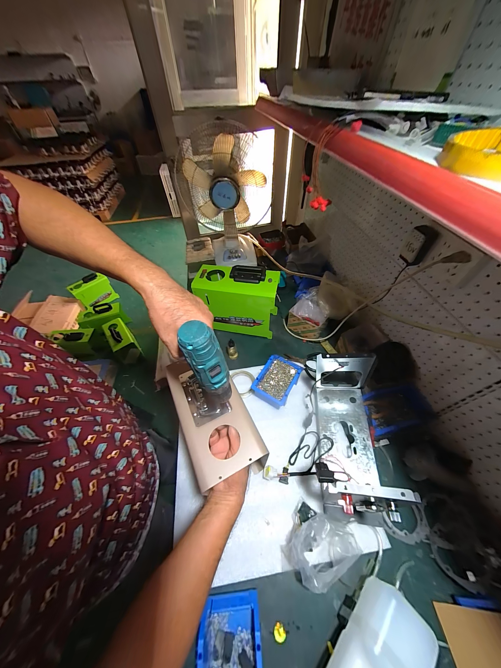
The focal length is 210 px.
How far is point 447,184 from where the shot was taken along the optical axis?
236 millimetres

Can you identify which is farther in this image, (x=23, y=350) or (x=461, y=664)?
(x=461, y=664)

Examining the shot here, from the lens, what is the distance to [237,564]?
0.492 metres

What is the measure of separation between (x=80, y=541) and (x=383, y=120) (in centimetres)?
71.2

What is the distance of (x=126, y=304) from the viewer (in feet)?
6.587

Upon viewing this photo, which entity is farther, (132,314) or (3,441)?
(132,314)

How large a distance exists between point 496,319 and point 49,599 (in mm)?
772

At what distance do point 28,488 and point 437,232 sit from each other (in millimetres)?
784

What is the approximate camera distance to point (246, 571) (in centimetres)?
48.5

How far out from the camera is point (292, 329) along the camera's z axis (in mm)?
912

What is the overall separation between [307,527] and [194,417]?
33.9 centimetres

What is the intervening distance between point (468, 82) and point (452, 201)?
496mm

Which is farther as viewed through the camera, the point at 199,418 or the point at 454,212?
the point at 199,418

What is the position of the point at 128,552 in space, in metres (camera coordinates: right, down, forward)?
(-0.223, 0.400, 0.391)

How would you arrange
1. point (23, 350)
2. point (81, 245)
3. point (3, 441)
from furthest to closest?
point (81, 245) > point (23, 350) > point (3, 441)

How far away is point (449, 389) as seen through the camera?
56.8 cm

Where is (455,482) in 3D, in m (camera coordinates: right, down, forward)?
(0.510, 0.370, 0.531)

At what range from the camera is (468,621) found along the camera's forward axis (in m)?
0.407

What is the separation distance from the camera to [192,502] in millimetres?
558

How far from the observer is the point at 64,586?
0.187 metres

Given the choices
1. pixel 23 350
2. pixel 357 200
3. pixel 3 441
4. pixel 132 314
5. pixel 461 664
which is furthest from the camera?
pixel 132 314

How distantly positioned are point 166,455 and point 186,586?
0.697 metres

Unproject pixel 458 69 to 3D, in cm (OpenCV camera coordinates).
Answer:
(44.5, -56.6, 45.7)
